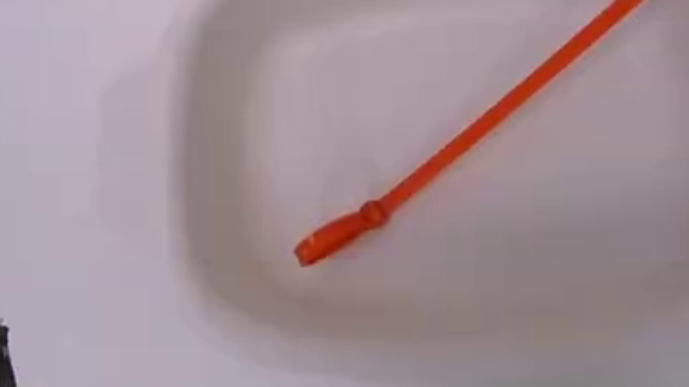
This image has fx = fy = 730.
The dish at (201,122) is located 17 cm from the end effector's fingertips.
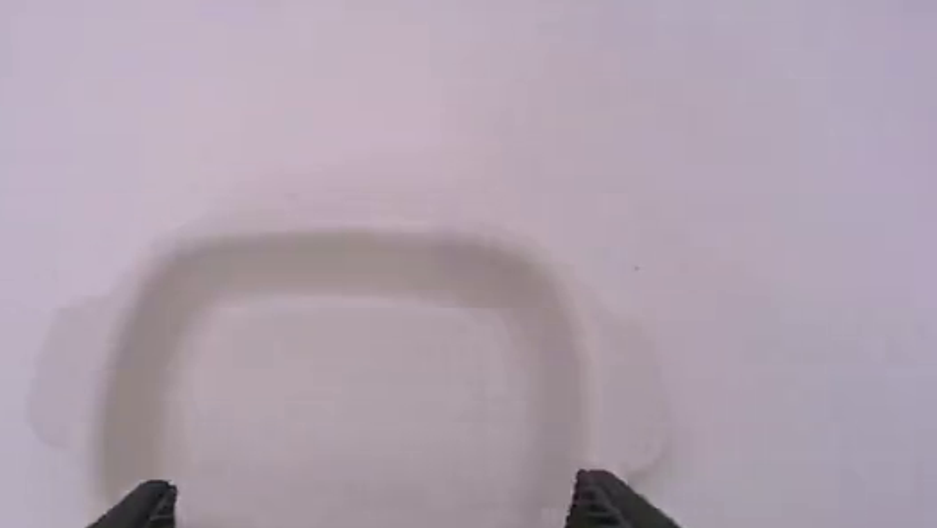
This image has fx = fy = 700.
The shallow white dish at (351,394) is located 21 cm from the end effector's fingertips.
